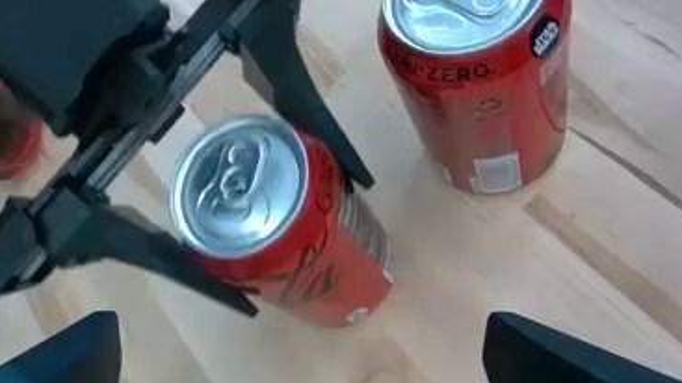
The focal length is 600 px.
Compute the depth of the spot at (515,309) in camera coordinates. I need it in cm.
That's 28.7 cm.
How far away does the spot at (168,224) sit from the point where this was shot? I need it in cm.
The camera is 36.4 cm from the spot at (168,224).
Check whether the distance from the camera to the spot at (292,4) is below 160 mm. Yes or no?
no
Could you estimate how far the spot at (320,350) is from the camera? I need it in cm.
Depth: 30.7 cm.
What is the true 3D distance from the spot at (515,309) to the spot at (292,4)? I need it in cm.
roughly 16.8 cm
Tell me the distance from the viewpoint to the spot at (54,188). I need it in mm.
Roughly 209 mm.
